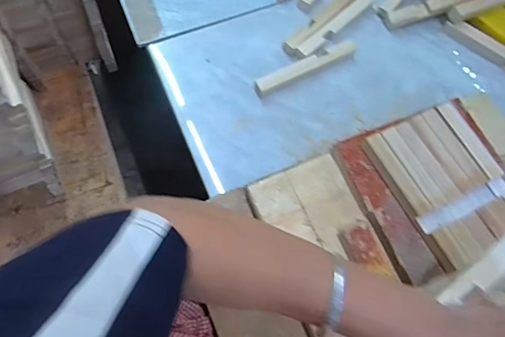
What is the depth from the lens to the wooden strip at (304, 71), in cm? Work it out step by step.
Opposite edges: (255, 91), (353, 44)
Real size across the line of sight ≈ 14.7 cm
Size in the image = √((353 − 255)² + (91 − 44)²) = 109 px
Focal length ≈ 380 px
Depth = focal length × real size ÷ size in the image = 380 × 14.7 ÷ 109 = 51.2 cm
